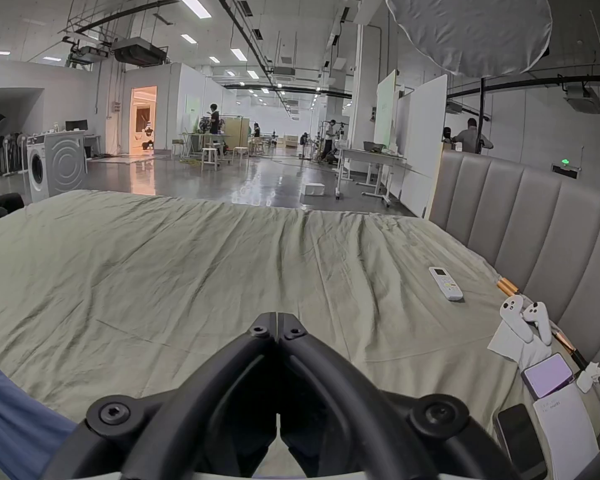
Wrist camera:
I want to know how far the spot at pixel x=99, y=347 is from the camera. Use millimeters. 247mm or so.
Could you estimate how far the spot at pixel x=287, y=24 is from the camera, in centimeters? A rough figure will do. Approximately 503cm.
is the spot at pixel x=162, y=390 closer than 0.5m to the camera Yes.
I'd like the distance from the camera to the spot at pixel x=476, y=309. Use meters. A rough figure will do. 0.45m, roughly.
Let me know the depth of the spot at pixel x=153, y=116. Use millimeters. Somewhere near 5690mm.
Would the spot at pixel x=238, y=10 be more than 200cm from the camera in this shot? Yes.
